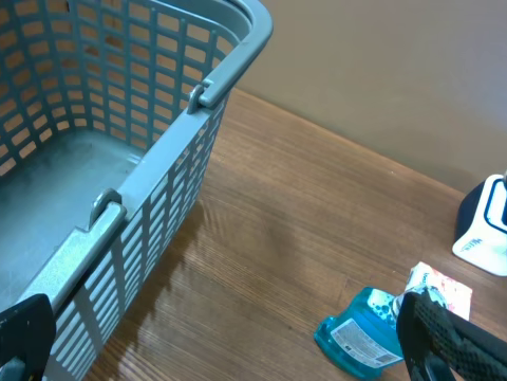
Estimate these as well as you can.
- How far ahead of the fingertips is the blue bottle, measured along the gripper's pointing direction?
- Around 0.17m forward.
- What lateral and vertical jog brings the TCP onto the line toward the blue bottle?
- You'd go 0.13m right and 0.21m down.
